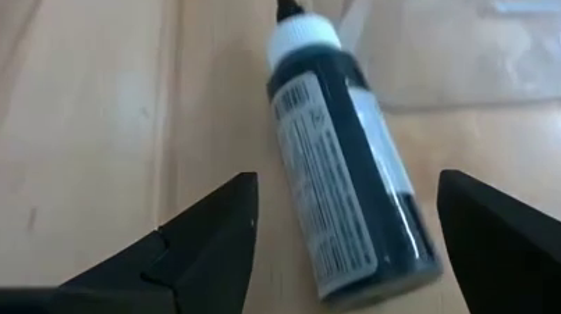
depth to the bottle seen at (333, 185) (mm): 124
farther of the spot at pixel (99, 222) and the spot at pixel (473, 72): spot at pixel (473, 72)
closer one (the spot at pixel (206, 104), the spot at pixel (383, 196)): spot at pixel (383, 196)
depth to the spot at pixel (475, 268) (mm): 87
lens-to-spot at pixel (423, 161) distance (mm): 164
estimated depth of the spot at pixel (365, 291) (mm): 114
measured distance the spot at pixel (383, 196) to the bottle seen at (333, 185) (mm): 14
